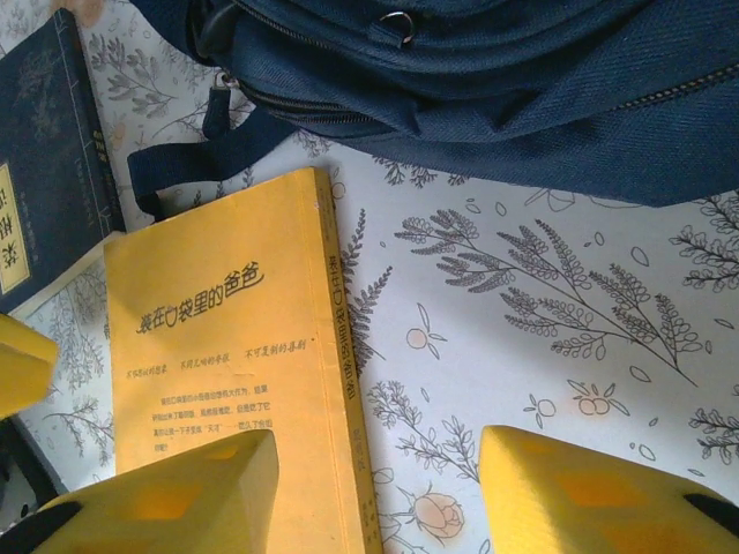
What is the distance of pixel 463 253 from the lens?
0.170 meters

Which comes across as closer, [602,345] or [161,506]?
[161,506]

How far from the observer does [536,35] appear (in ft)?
0.329

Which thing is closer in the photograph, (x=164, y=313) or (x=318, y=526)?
(x=318, y=526)

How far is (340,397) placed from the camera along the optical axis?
0.577 feet

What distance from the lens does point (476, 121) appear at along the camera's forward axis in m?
0.110

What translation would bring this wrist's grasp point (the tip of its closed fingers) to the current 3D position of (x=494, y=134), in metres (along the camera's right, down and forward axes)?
(0.028, -0.070, 0.014)

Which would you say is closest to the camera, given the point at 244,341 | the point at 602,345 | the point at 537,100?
the point at 537,100

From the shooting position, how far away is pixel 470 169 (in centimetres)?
14.6

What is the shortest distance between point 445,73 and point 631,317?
0.095 m

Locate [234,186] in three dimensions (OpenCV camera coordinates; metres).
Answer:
(-0.070, -0.046, 0.228)

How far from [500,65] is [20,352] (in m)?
0.196

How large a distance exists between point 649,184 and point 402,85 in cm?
7.3

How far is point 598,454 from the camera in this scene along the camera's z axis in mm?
76

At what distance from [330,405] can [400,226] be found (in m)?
0.076

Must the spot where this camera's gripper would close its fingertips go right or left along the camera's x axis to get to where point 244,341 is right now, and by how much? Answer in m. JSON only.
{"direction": "left", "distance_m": 0.058}

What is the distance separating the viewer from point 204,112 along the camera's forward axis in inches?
9.64

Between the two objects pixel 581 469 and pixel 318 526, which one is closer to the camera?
pixel 581 469

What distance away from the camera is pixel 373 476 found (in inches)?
7.08

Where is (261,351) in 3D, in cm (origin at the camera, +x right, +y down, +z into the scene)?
(-4.8, 3.2, 19.3)

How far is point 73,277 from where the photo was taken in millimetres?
291

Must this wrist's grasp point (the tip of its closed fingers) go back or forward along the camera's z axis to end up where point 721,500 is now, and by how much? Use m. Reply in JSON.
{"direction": "back", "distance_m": 0.031}

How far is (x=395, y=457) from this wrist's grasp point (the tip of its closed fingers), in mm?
90

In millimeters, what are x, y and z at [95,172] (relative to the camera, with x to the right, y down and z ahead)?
(-173, -65, 279)

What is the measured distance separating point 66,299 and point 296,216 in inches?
8.05

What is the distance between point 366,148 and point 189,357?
0.127 meters

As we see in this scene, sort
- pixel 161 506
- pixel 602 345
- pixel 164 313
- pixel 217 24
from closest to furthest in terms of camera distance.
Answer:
1. pixel 161 506
2. pixel 602 345
3. pixel 217 24
4. pixel 164 313
